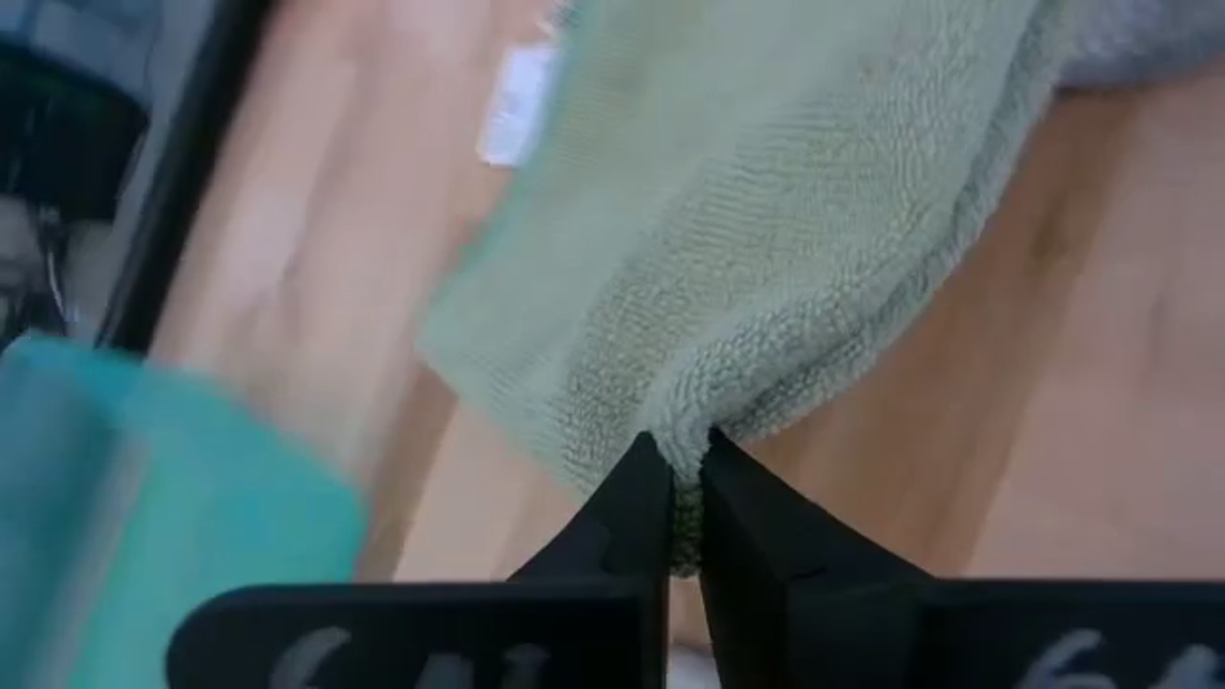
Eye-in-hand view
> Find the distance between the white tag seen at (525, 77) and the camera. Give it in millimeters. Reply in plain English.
The white tag seen at (525, 77) sits 250mm from the camera.
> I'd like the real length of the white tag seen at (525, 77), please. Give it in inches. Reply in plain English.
Based on the photo, the length of the white tag seen at (525, 77) is estimated at 2.0in.
